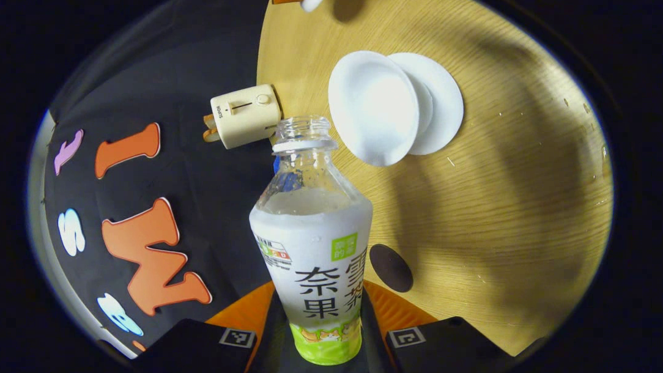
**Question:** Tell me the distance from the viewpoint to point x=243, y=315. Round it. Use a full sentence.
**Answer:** In this image, the depth of point x=243, y=315 is roughly 7 cm.

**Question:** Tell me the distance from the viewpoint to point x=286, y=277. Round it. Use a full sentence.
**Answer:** In this image, the depth of point x=286, y=277 is roughly 8 cm.

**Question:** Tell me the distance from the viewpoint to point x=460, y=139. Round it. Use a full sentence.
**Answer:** In this image, the depth of point x=460, y=139 is roughly 13 cm.

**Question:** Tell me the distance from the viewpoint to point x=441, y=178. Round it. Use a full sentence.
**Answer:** In this image, the depth of point x=441, y=178 is roughly 17 cm.

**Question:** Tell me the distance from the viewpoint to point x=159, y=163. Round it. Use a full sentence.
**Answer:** In this image, the depth of point x=159, y=163 is roughly 47 cm.

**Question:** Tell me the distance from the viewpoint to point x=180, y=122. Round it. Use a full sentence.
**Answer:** In this image, the depth of point x=180, y=122 is roughly 54 cm.

